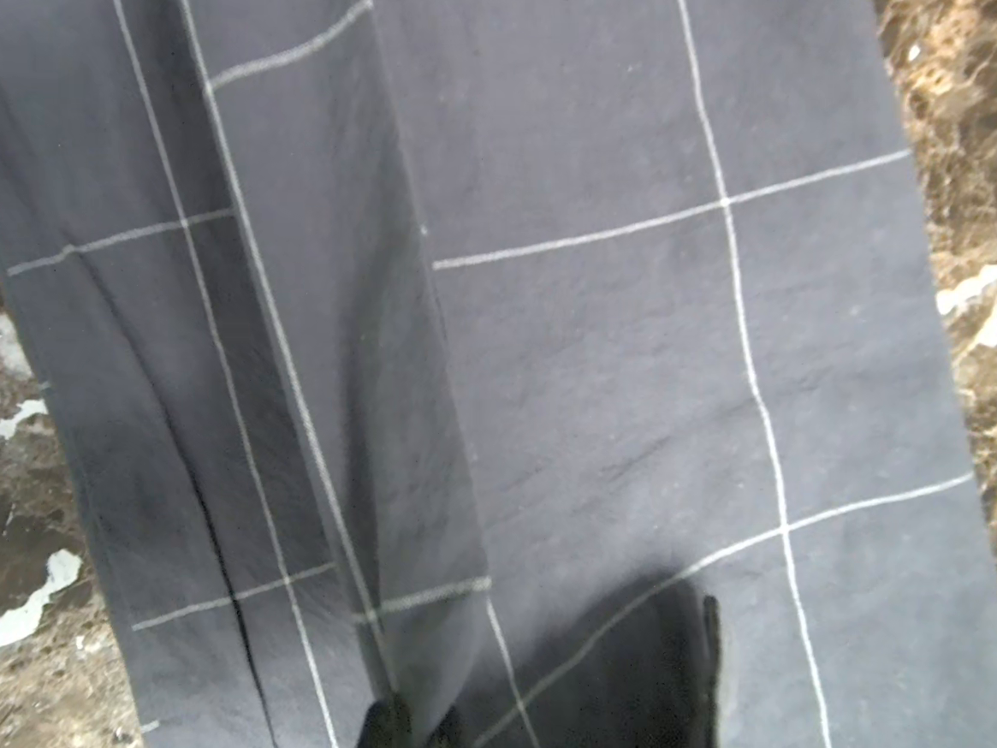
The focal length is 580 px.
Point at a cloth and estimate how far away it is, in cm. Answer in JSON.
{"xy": [575, 321], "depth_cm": 13.1}
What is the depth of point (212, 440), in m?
0.145
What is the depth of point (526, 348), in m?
0.131
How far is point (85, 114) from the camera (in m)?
0.136
